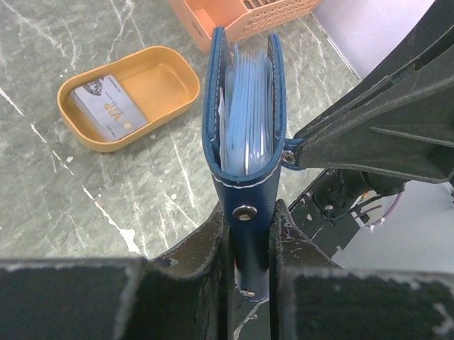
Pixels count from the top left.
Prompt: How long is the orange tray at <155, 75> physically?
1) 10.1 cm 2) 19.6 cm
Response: 2)

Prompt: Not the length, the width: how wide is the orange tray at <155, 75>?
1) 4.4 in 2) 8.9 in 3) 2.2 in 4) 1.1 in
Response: 1)

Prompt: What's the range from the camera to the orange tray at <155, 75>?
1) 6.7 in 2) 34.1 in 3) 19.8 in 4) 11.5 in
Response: 3)

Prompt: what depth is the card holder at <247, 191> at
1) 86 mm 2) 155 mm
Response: 1)

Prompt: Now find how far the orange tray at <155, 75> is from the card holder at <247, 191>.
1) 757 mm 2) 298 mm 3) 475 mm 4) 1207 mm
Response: 3)

